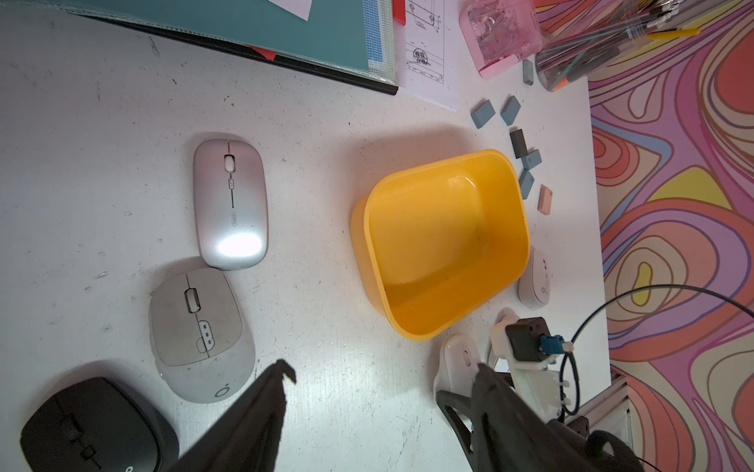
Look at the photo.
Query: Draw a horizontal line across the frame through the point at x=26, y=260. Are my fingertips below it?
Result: Yep.
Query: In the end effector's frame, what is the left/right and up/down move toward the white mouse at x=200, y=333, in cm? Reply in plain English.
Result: Aligning the claw with the white mouse at x=200, y=333 in the tool frame takes 13.8 cm to the left and 7.0 cm down.
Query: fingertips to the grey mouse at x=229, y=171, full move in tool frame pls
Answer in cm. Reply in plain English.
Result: The fingertips will meet the grey mouse at x=229, y=171 after a gripper-frame move of 13.1 cm to the left, 2.8 cm up and 16.7 cm forward.
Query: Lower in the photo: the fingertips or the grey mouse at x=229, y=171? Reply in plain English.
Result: In the photo, the fingertips appear lower than the grey mouse at x=229, y=171.
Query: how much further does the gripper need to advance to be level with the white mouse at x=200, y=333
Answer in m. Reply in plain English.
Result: In the pointing direction, the distance still to close between the jaws and the white mouse at x=200, y=333 is 0.087 m.
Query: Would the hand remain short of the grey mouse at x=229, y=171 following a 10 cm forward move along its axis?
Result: yep
